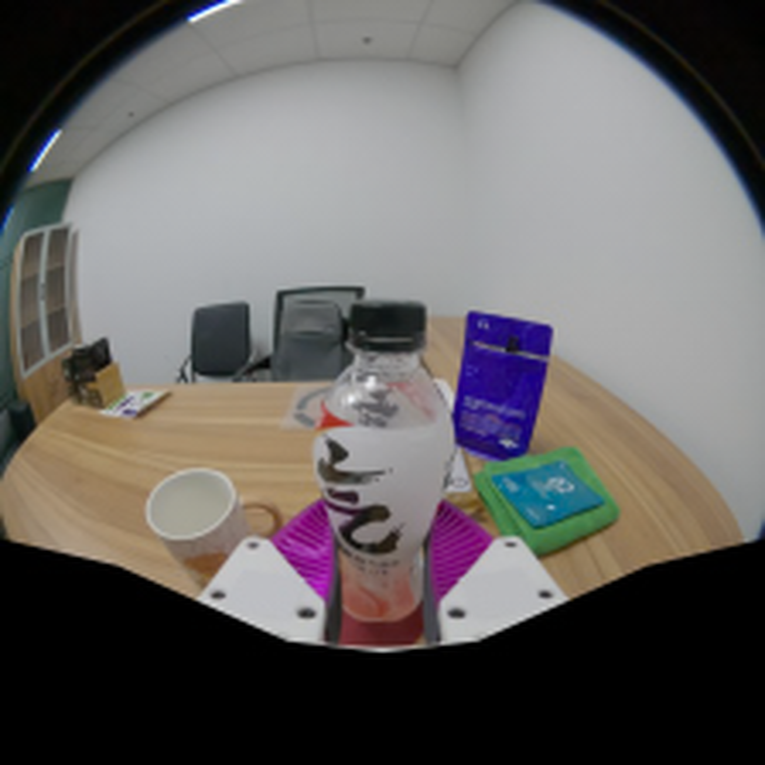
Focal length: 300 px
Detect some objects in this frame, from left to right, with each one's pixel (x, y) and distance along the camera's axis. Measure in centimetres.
1. small booklet: [134, 401]; 53.9 cm
2. white mug: [196, 513]; 23.2 cm
3. black office chair: [220, 332]; 140.6 cm
4. black office chair: [309, 326]; 119.4 cm
5. purple pouch: [503, 370]; 37.2 cm
6. green cloth: [507, 520]; 27.0 cm
7. teal packet: [548, 493]; 27.9 cm

